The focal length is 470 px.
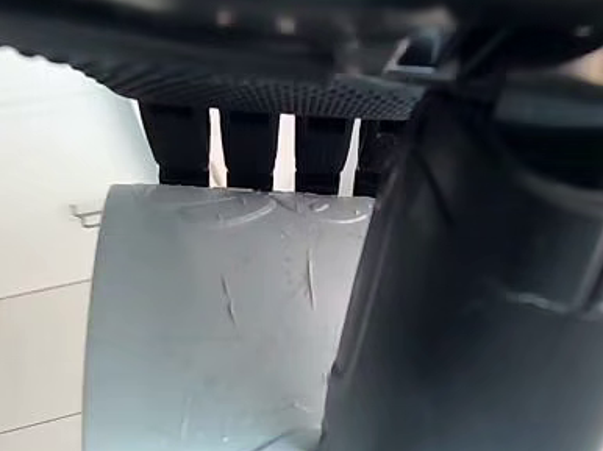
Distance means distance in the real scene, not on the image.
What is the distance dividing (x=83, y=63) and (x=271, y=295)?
0.191 ft

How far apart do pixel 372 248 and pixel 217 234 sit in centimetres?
5.2

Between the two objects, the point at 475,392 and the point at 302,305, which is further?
the point at 302,305

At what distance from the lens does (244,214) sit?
111 millimetres

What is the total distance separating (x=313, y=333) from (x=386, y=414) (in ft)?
0.127

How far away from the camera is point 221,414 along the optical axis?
9.9 cm

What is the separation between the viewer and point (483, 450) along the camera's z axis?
0.196ft

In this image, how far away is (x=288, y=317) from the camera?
0.104 m

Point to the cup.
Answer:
(210, 326)

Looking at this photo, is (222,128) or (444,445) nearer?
(444,445)

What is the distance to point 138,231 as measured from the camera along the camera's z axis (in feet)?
0.350

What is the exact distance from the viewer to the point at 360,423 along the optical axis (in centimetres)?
7.1

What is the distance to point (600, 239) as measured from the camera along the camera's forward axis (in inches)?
1.78

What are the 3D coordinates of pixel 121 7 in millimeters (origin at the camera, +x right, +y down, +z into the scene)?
(-18, -22, 49)

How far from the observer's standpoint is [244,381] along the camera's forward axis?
100mm

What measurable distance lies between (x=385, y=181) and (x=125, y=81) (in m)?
0.055

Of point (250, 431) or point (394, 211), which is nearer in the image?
point (394, 211)

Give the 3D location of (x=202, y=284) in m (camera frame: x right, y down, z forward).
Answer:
(-0.022, 0.013, 0.105)
